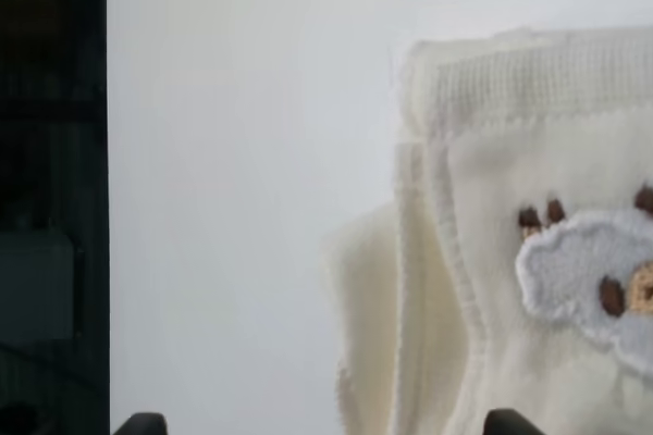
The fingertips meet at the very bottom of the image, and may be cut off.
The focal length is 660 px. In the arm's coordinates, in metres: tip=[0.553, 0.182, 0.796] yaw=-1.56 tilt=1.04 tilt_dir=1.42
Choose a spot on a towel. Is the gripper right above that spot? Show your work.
Towel: pixel (500, 349)
Where the gripper would land: (488, 377)
Offset right in the image ≈ 0.002 m
Offset up in the image ≈ 0.007 m
Image right, in the arm's axes = (cos(yaw), sin(yaw)) = (cos(-1.56), sin(-1.56)) = (0.011, -1.000)
Image up, in the arm's axes = (-sin(yaw), cos(yaw)) = (1.000, 0.011)
Move = offset right * image right + offset up * image up = 0.002 * (0.011, -1.000) + 0.007 * (1.000, 0.011) = (0.007, -0.002) m
Goal = tip + move = (0.553, 0.182) + (0.007, -0.002) = (0.560, 0.180) m
Distance to move = sqrt(0.007^2 + (-0.002)^2) = 0.007 m
Lined up (within 0.02 m)? 0.007 < 0.02, so yes
